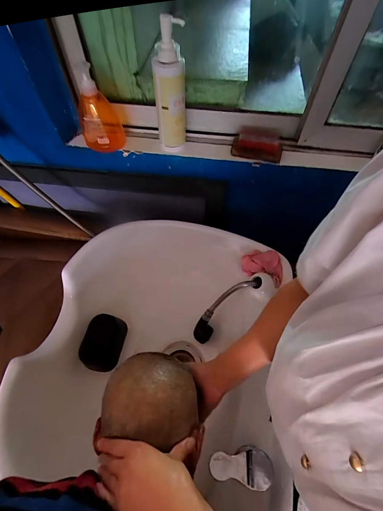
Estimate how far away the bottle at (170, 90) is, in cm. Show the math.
Edges: (167, 13), (169, 150)
Physical size ≈ 28.3 cm
Apparent size = sqrt((169 - 167)^2 + (150 - 13)^2) = 137 px
Focal length ≈ 270 px
Distance = focal length * physical size / apparent size = 270 * 28.3 / 137 = 55.8 cm
